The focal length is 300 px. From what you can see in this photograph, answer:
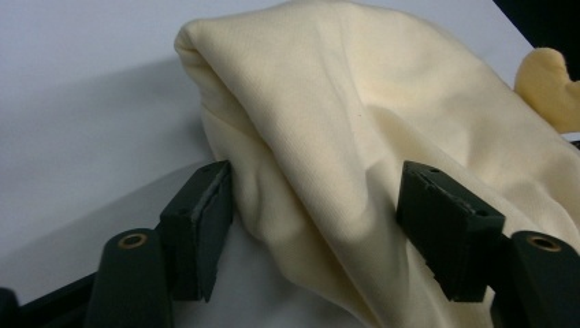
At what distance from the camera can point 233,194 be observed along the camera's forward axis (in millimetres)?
89

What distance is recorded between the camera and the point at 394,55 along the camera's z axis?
14.0 centimetres

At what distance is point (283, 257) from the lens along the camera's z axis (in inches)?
3.45

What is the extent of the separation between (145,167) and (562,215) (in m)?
0.147

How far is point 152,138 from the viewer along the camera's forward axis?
108 millimetres

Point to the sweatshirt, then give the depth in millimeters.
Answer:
[342, 103], 90 millimeters

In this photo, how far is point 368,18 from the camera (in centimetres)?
13.0

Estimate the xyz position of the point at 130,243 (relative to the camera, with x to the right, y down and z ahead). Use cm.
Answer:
(-3.3, 1.7, 6.1)

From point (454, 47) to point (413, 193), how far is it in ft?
0.415

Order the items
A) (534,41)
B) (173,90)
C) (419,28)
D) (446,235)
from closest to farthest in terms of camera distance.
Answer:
(446,235), (173,90), (419,28), (534,41)

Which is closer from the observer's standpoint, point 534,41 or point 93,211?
point 93,211

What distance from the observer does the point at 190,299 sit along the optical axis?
0.065 meters

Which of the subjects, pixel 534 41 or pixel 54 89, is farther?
pixel 534 41

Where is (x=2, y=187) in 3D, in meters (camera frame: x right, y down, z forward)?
(-0.081, 0.007, 0.083)

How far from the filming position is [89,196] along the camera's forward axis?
0.302 ft

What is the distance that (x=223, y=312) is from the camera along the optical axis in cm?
9.5

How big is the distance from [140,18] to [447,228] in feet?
0.463

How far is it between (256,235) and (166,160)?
0.048 metres
